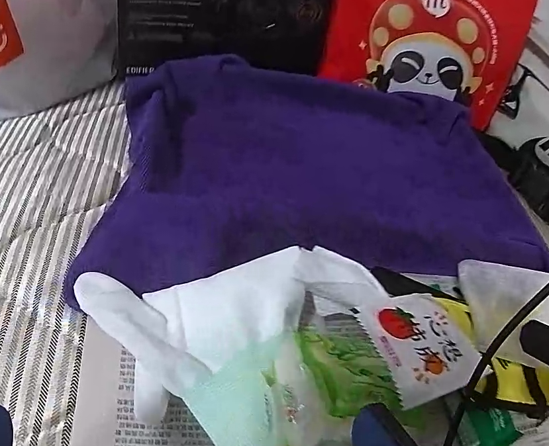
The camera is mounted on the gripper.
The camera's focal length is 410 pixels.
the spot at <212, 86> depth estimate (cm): 37.1
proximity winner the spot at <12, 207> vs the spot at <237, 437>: spot at <237, 437>
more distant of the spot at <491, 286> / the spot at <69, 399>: spot at <491, 286>
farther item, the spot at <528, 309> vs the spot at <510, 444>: spot at <528, 309>
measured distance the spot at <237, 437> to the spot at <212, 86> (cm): 31.1
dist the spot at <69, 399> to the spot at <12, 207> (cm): 15.7
